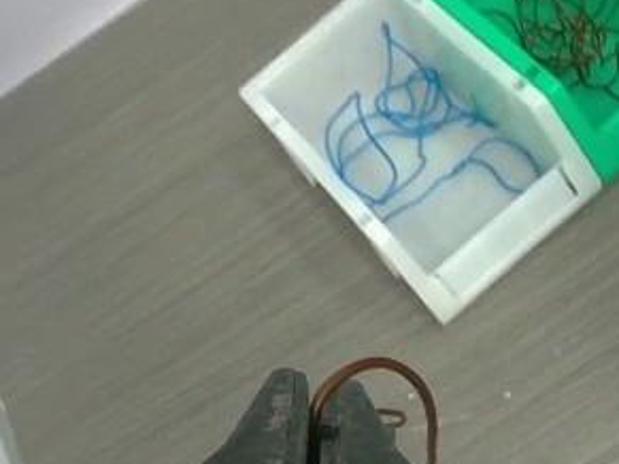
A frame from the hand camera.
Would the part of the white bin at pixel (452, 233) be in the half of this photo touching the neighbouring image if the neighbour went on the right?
yes

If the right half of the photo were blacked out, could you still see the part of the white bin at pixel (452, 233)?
no

